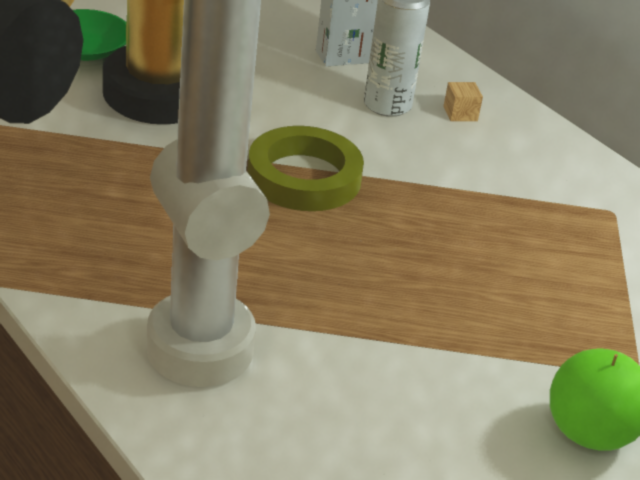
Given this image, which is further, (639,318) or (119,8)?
(119,8)

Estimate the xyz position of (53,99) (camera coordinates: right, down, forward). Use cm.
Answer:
(-19.1, -10.1, 88.7)

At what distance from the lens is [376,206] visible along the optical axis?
1.20 meters

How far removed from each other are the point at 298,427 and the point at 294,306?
14.2cm

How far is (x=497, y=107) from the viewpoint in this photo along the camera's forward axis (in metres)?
1.37

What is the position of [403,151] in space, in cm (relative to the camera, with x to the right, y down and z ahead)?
(8.6, -9.1, 127.7)

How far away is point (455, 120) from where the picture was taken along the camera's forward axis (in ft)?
4.37

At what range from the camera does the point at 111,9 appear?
1.45 m

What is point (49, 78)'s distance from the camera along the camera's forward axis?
87.4 cm

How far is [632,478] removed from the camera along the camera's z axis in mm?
948

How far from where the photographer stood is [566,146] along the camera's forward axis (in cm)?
131.6

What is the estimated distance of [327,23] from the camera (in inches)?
54.09

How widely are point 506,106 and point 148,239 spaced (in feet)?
1.52

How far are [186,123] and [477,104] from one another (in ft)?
1.77

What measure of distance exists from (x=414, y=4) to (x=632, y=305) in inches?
14.72

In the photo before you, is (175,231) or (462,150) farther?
(462,150)

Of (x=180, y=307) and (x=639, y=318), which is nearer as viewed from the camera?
(x=180, y=307)
